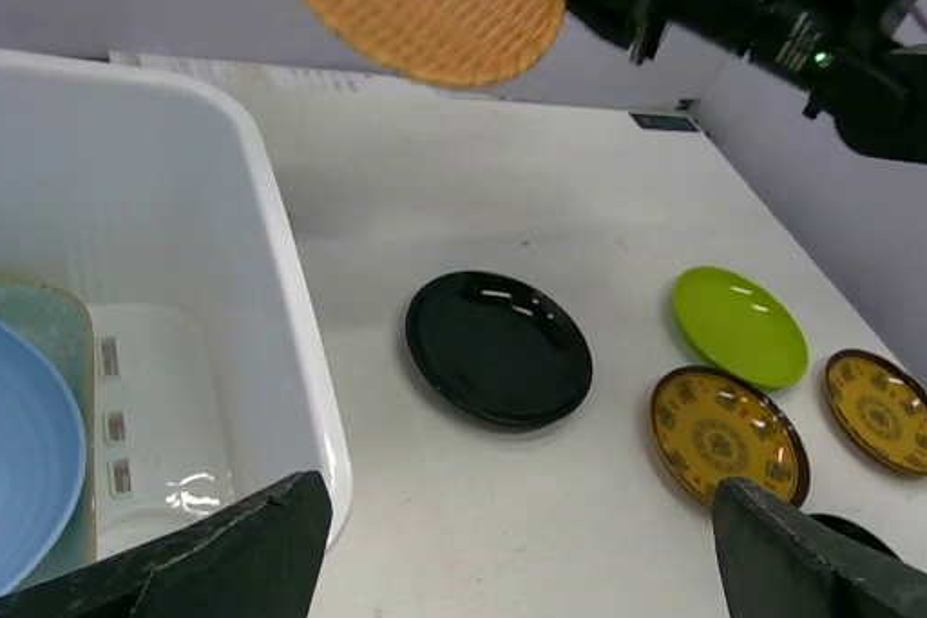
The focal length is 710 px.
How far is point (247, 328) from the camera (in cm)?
35.2
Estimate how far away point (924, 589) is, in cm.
8.5
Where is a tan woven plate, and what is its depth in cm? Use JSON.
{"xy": [449, 28], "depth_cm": 41.2}
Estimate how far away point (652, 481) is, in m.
0.544
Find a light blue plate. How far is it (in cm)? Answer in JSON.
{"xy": [31, 430], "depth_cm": 34.5}
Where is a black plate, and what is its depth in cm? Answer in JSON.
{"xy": [493, 345], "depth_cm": 55.4}
